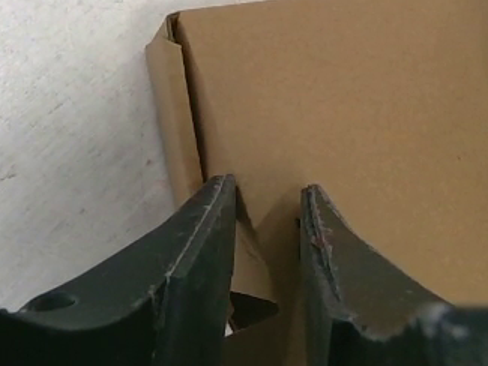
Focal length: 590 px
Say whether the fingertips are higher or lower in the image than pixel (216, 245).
higher
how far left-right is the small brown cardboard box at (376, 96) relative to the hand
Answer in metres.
0.031 meters right
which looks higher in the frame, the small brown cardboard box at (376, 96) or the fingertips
the small brown cardboard box at (376, 96)
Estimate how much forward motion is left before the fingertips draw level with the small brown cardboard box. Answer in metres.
0.034 meters
